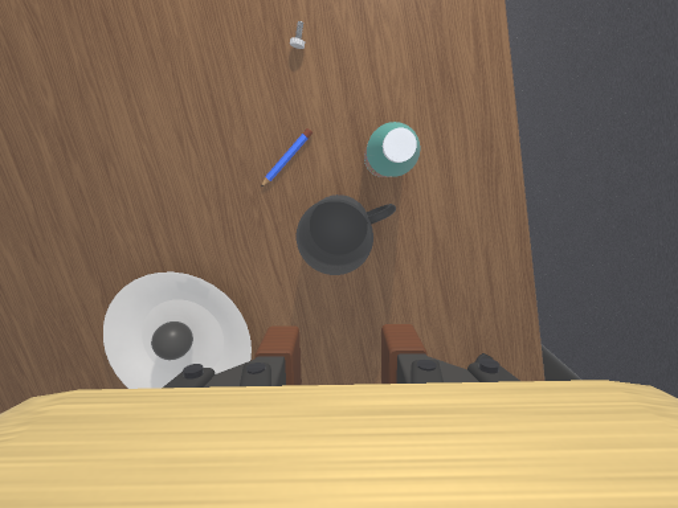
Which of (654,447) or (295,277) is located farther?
(295,277)

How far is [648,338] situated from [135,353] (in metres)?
1.660

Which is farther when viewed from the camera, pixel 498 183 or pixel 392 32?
pixel 498 183

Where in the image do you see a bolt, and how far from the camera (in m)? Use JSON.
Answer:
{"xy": [297, 39], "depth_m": 0.443}

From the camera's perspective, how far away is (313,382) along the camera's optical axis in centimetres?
56.5

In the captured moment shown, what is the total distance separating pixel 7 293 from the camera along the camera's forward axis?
21.85 inches

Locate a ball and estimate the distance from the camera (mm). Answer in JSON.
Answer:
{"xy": [172, 340], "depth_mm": 499}

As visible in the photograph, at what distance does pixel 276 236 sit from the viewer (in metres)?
0.517

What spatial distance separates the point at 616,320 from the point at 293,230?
54.03 inches

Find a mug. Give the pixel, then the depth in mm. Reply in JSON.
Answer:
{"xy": [338, 233], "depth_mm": 508}

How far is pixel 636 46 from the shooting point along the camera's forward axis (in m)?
1.105

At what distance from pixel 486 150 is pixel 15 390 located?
84.7cm

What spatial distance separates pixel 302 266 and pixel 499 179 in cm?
30.7

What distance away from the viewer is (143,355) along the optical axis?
0.561m

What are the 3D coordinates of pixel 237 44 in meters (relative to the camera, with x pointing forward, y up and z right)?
(0.465, 0.279, -0.135)

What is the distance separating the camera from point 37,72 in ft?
1.586

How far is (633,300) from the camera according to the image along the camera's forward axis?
1276 mm

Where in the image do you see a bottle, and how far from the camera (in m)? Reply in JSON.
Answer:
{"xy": [393, 150], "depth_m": 0.319}

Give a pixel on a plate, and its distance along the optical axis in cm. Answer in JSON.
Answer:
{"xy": [174, 303], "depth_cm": 54.2}

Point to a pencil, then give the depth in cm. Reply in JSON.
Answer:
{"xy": [288, 156], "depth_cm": 48.3}

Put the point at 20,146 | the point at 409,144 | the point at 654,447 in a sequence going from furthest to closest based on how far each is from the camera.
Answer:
the point at 20,146
the point at 409,144
the point at 654,447

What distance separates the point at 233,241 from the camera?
20.54 inches

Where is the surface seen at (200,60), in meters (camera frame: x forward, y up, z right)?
(0.471, 0.261, -0.186)
